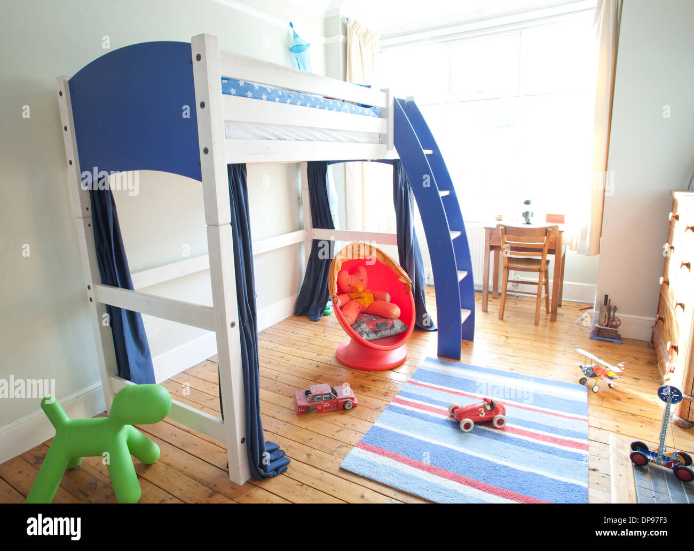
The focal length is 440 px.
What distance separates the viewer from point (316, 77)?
6.59ft

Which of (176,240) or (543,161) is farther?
(543,161)

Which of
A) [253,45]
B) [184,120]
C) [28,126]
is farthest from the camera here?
[253,45]

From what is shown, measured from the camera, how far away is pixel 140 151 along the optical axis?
5.79 ft

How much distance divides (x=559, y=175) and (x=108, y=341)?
3906 mm

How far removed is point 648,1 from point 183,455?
3845mm

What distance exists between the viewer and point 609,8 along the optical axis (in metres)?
3.14

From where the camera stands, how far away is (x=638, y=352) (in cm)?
305

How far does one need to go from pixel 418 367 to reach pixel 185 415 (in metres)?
1.50

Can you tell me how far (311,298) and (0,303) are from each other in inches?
91.3

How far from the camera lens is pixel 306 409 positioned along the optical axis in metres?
2.44

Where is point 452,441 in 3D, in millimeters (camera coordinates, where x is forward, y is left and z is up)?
(2129, -511, -803)

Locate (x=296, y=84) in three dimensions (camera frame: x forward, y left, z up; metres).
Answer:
(1.87, 0.22, 0.81)

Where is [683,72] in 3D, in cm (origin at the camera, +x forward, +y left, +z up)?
(283, -215, 130)

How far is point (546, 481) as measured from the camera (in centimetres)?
184

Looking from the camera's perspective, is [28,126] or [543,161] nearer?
[28,126]

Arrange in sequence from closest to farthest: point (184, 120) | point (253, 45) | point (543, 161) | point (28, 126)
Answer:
point (184, 120)
point (28, 126)
point (253, 45)
point (543, 161)

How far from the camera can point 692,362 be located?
7.04 feet

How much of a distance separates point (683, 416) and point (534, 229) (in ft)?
5.37

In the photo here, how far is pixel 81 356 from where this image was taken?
93.0 inches

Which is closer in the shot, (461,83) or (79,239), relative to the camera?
(79,239)

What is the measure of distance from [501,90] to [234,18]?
251 cm

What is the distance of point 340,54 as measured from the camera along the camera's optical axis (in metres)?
4.07
